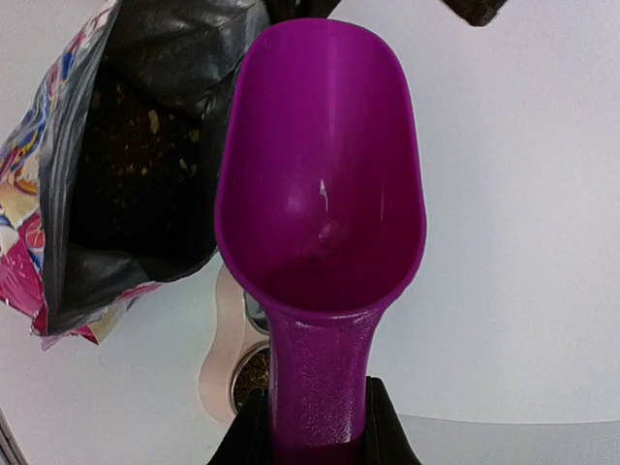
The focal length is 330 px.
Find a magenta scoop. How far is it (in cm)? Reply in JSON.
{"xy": [322, 217], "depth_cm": 11.7}
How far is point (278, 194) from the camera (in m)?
0.112
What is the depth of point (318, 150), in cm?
11.7
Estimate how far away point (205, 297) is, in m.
0.497
